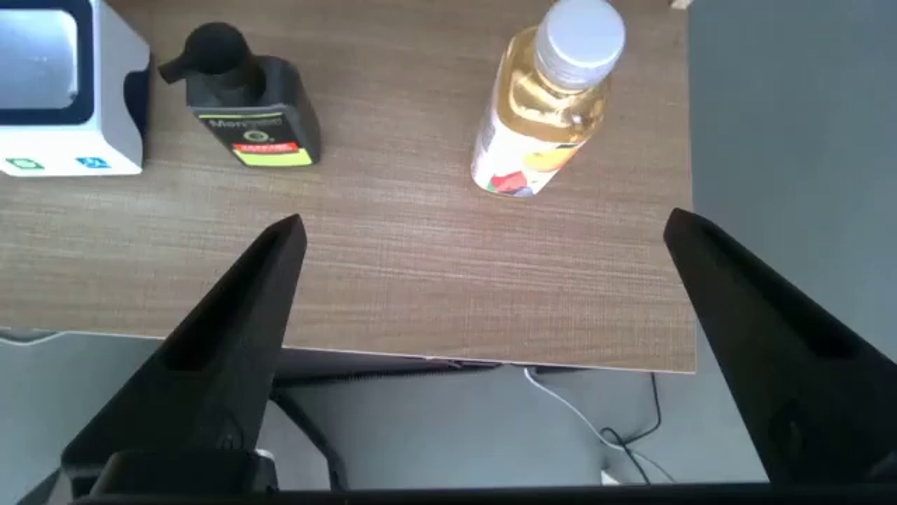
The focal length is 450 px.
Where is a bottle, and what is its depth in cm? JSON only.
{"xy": [543, 117], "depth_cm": 24.9}
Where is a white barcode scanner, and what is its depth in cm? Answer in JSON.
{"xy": [76, 55], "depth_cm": 30.4}
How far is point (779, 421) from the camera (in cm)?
8.4
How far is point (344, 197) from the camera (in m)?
0.362
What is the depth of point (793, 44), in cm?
127.2
